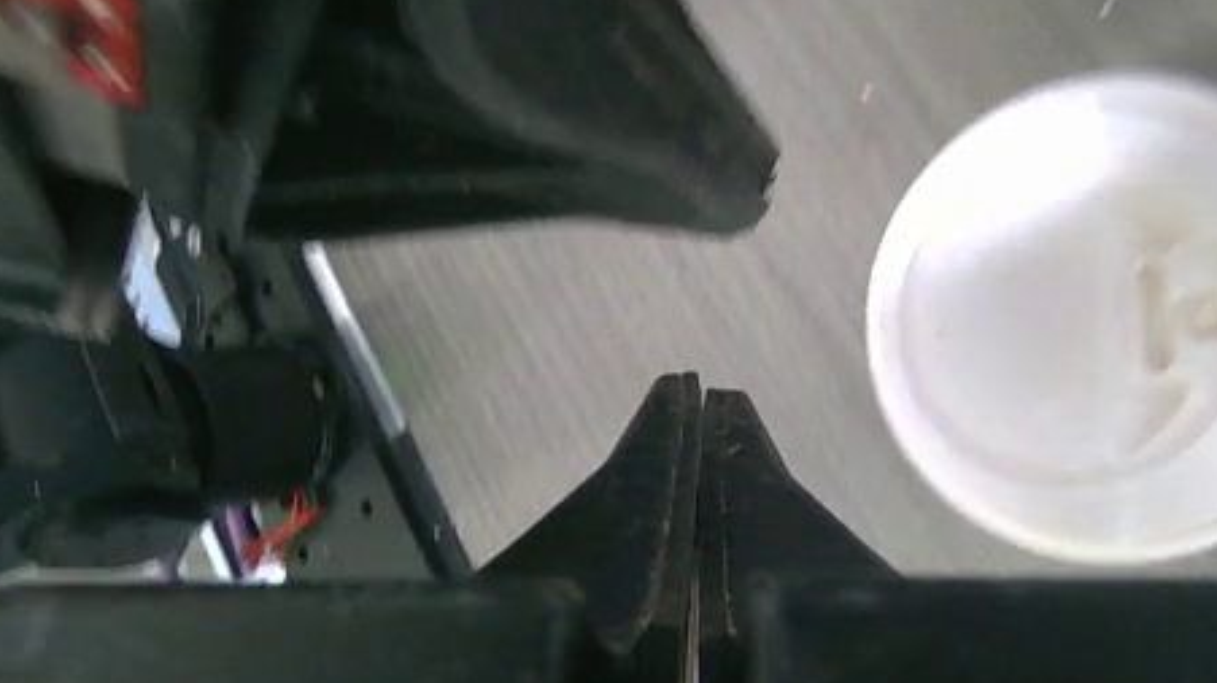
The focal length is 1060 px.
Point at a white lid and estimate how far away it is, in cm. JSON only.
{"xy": [1126, 306], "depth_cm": 18.7}
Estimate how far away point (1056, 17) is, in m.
0.301
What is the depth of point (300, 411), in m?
0.391
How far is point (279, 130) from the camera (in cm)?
12.5
